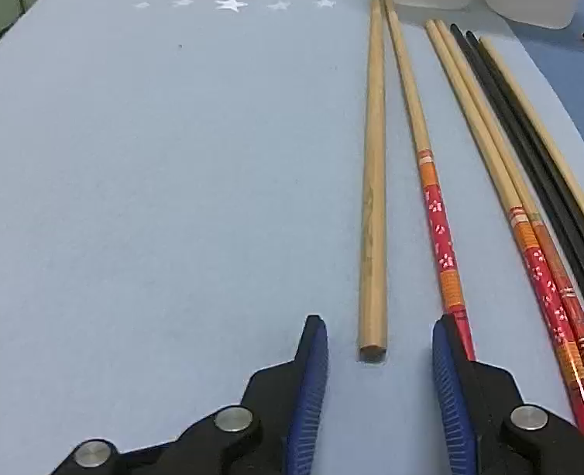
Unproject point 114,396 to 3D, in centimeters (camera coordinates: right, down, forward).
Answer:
(-5.0, 4.3, 11.8)

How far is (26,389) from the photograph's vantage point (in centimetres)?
11.7

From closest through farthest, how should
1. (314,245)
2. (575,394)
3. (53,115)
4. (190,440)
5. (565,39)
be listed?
(190,440) < (575,394) < (314,245) < (53,115) < (565,39)

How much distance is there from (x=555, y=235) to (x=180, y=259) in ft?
0.42

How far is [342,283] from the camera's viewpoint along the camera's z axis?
0.14m

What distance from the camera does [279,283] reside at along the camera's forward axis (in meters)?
0.14

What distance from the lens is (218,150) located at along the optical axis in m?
0.18

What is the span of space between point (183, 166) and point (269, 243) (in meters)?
0.05

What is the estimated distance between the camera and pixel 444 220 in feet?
0.49

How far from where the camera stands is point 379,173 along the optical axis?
0.16m

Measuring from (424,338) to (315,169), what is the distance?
7.4cm

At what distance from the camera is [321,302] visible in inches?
5.39

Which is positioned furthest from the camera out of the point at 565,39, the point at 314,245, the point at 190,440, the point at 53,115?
the point at 565,39

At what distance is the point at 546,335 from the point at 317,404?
7.6 centimetres

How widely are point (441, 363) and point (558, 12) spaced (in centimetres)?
26.8

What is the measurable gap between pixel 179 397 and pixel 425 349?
0.07 meters

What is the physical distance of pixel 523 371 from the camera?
12.1cm

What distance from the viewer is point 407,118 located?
19.0cm

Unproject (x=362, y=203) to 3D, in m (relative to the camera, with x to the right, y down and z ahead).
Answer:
(0.024, -0.011, 0.159)

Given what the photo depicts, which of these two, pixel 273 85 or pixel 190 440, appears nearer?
pixel 190 440

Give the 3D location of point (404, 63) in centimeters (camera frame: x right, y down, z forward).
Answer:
(5.2, -8.4, 21.3)

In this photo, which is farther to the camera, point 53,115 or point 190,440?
point 53,115

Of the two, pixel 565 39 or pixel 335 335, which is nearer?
pixel 335 335
